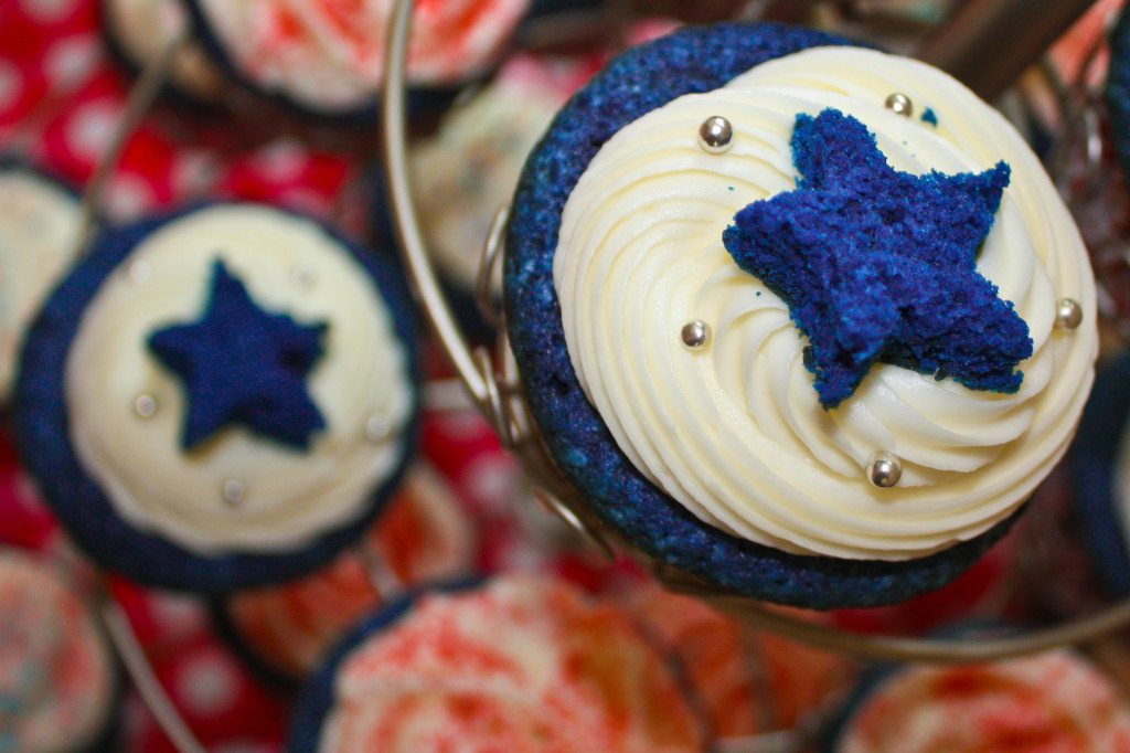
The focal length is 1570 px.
Could you tell me the width of the blue velvet cupcake at (x=799, y=314)? Report lengths in cm. Tell me briefly. Answer: About 7.2 cm, judging by the image.
Depth estimate for the blue star cake topper at (x=882, y=265), please. Report lengths in cm. Tell me briefly. Answer: It's roughly 16.9 cm from the lens.
Please tell me how long the orange frosted cupcake at (x=499, y=677) is. Report lengths in cm. Tell me briefly. Answer: It comes to about 6.2 cm.
The blue star cake topper at (x=882, y=265) width? Report lengths in cm. Tell me briefly. Answer: The blue star cake topper at (x=882, y=265): about 3.5 cm.
From this photo, how wide is the white frosting swirl at (x=753, y=356)? Report lengths in cm. Tell me briefly. Answer: About 6.5 cm.
Is the orange frosted cupcake at (x=499, y=677) or is the blue velvet cupcake at (x=799, y=314) the farther one from the camera? Tell me briefly. Answer: The orange frosted cupcake lies farther out.
